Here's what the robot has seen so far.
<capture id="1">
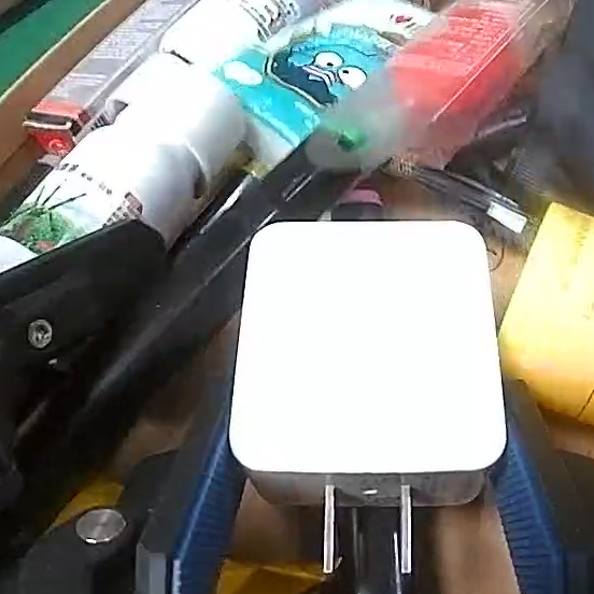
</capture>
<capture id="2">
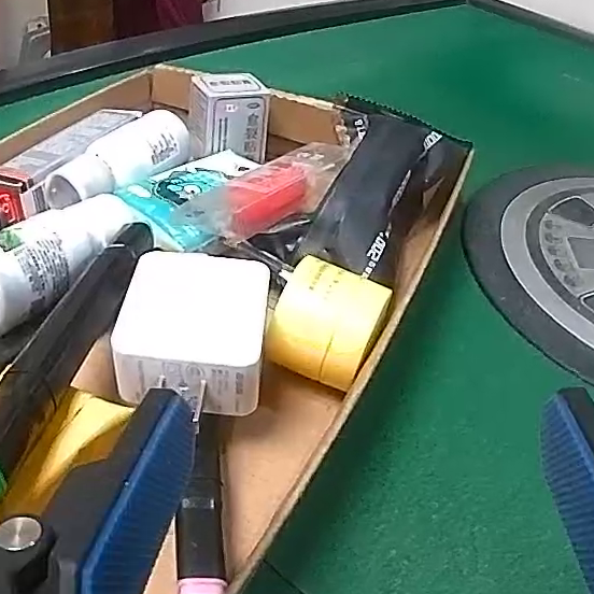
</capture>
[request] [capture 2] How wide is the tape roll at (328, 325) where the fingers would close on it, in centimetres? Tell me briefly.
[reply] The span of the tape roll at (328, 325) from edge to edge is 3.4 cm.
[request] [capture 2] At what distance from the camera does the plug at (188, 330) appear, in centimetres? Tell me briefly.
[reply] The depth of the plug at (188, 330) is 19.1 cm.
